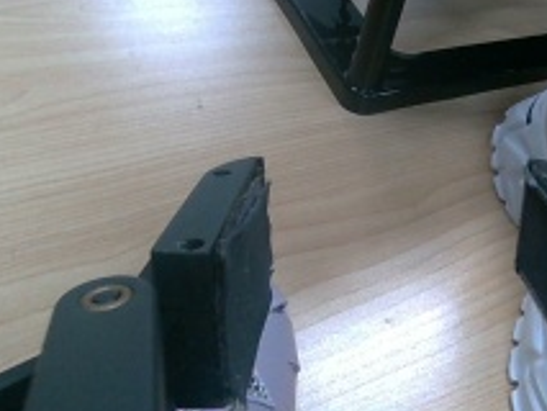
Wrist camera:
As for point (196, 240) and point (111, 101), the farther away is point (111, 101).
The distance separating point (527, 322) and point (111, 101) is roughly 21.1 cm.
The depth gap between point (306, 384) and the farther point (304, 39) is 11.4 cm.
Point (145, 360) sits 6.4 cm from the camera.
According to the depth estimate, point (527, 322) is 21.1 cm from the camera.
